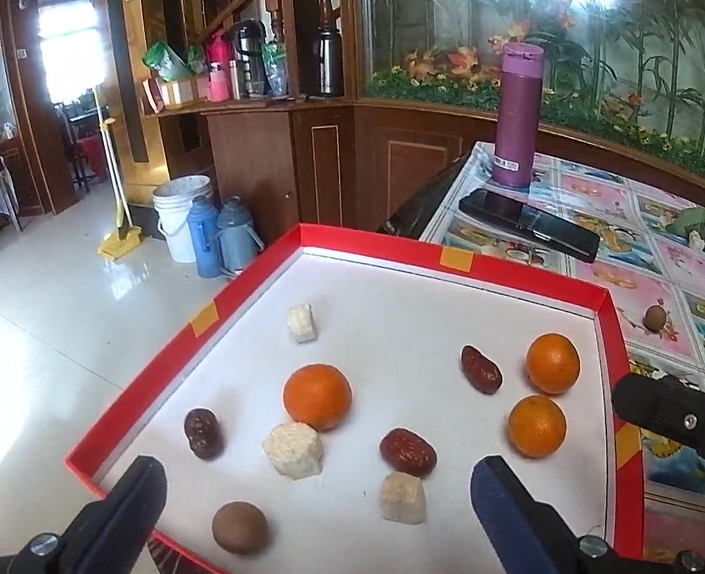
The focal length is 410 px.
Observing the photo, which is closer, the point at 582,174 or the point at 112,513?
the point at 112,513

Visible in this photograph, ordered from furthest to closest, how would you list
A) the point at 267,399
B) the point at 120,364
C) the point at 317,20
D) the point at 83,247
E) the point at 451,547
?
1. the point at 83,247
2. the point at 317,20
3. the point at 120,364
4. the point at 267,399
5. the point at 451,547

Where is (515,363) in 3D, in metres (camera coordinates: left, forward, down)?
(-0.103, 0.237, 0.045)

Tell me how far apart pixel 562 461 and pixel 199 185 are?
200.6 cm

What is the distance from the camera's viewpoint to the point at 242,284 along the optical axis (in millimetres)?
275

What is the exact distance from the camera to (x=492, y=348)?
24.9 centimetres

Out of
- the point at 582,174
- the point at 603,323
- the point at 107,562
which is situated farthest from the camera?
the point at 582,174

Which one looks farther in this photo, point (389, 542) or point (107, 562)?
point (389, 542)

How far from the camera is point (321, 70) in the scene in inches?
59.10

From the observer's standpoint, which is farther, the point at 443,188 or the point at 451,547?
the point at 443,188

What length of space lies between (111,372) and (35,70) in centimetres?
288.5

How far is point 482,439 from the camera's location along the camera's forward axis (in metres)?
0.190

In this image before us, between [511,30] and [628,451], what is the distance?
1429 millimetres

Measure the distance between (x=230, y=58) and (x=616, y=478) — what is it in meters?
1.947

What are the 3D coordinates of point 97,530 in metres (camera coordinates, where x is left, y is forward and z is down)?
(0.051, 0.058, 0.047)

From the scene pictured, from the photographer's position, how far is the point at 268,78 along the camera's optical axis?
5.145 feet

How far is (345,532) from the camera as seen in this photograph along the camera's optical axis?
15.0 cm

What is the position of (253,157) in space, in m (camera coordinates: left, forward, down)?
(0.388, 1.559, -0.537)

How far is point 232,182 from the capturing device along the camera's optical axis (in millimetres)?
1677

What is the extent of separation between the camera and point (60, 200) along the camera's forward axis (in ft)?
9.151

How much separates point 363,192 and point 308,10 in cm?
81.8

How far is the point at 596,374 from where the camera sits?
22.8 cm

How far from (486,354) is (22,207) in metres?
4.147
